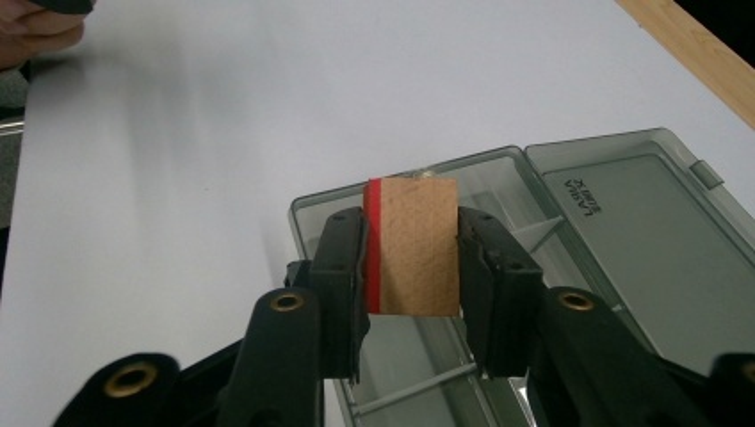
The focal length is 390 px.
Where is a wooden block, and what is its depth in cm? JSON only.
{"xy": [410, 203], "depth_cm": 8.4}
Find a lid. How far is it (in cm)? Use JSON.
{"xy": [620, 210], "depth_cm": 23.8}
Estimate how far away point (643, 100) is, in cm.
30.4
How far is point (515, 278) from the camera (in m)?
0.068
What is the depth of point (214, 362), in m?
0.064
